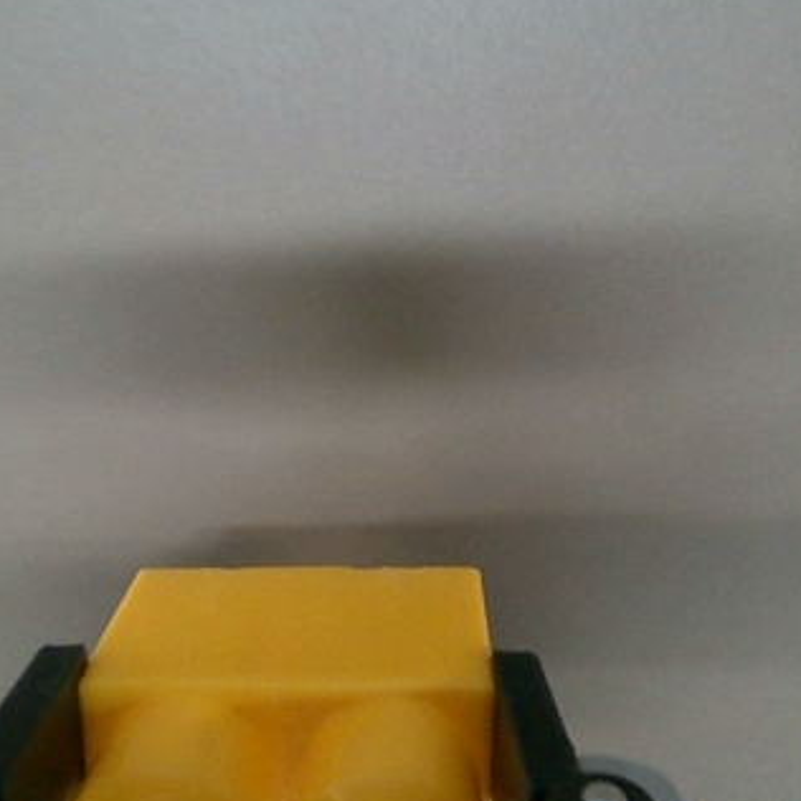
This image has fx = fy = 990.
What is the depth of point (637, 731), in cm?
22.4
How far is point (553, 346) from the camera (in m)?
0.203
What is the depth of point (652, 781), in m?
0.218
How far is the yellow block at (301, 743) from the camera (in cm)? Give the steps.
Physical size ≈ 5.7 cm
Opposite edges: (87, 743), (487, 743)
Size in pixels = 487 − 87 = 400 px
Distance from the camera = focal length × physical size ÷ size in pixels = 990 × 5.7 ÷ 400 = 14.1 cm
